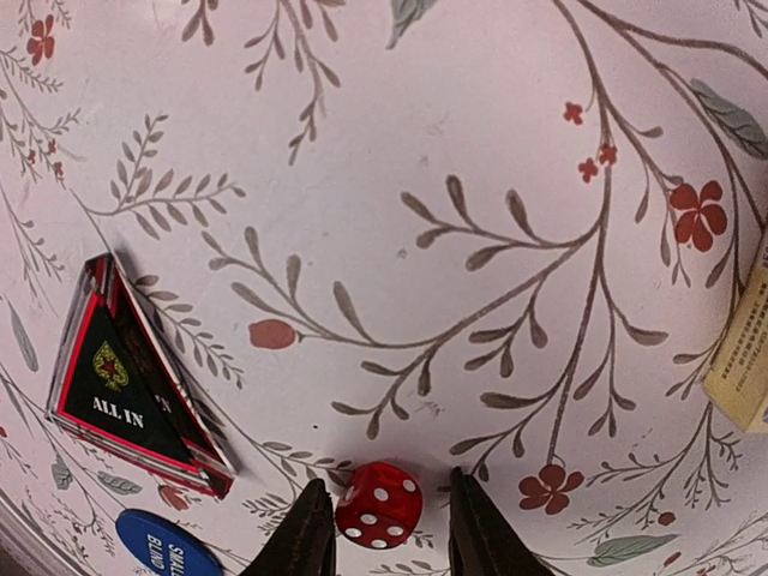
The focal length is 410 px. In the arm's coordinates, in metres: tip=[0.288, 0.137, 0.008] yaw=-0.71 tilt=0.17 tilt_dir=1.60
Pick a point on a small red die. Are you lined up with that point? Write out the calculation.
Small red die: pixel (379, 507)
Where the gripper would land: (391, 495)
Gap right in the picture ~ -0.002 m
Gap up in the picture ~ 0.004 m
Picture right, in the arm's axes = (cos(yaw), sin(yaw)) = (cos(-0.71), sin(-0.71)) = (0.758, -0.652)
Picture up, in the arm's axes = (-sin(yaw), cos(yaw)) = (0.652, 0.758)
Move = gap right * picture right + gap up * picture up = -0.002 * (0.758, -0.652) + 0.004 * (0.652, 0.758) = (0.001, 0.004) m
Goal = tip + move = (0.288, 0.137) + (0.001, 0.004) = (0.289, 0.141) m
Length of the move = sqrt(0.001**2 + 0.004**2) = 0.004 m
Lined up (within 0.02 m)? 0.004 < 0.02, so yes
